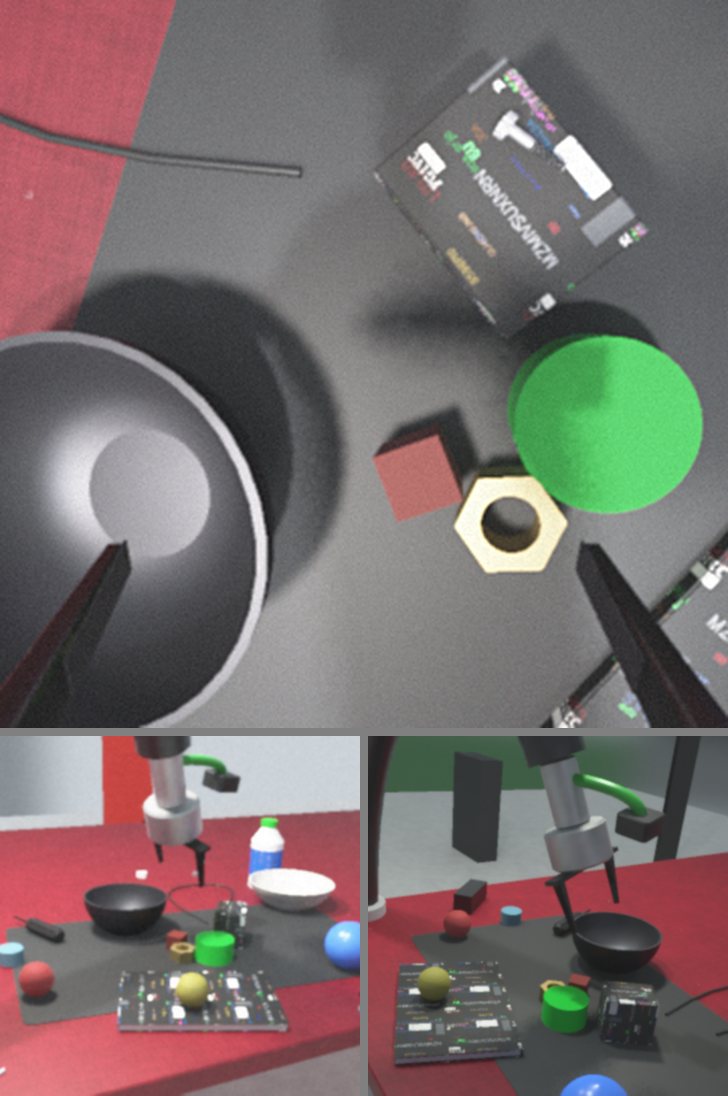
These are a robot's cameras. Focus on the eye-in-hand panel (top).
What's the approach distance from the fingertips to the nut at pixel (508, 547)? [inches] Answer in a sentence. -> In the pointing direction, the distance still to close between the jaws and the nut at pixel (508, 547) is 3.1 inches.
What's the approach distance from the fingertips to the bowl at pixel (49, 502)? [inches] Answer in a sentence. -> In the pointing direction, the distance still to close between the jaws and the bowl at pixel (49, 502) is 4.4 inches.
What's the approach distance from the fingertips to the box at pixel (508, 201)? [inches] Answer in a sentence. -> In the pointing direction, the distance still to close between the jaws and the box at pixel (508, 201) is 3.0 inches.
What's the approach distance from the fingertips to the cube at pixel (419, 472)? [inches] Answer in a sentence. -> In the pointing direction, the distance still to close between the jaws and the cube at pixel (419, 472) is 3.2 inches.
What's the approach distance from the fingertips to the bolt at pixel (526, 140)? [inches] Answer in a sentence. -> In the pointing direction, the distance still to close between the jaws and the bolt at pixel (526, 140) is 2.9 inches.
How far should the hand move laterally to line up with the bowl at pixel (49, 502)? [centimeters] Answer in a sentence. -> The lateral shift required before the jaws line up with the bowl at pixel (49, 502) is 12.2 centimeters to the left.
